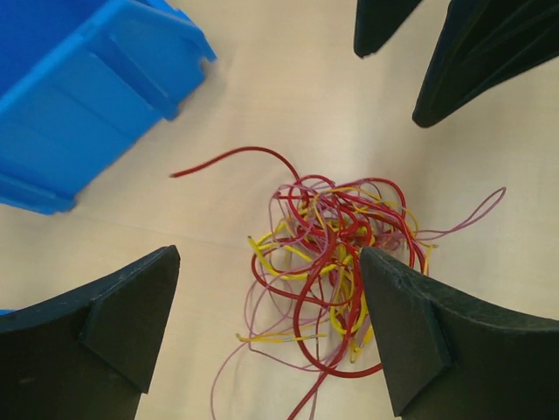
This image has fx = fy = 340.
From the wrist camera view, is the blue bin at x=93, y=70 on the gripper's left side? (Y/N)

Y

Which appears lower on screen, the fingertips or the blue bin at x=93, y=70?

The fingertips

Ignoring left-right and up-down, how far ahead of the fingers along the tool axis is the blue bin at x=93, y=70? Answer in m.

Around 0.158 m

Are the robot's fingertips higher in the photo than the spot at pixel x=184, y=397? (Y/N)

Y

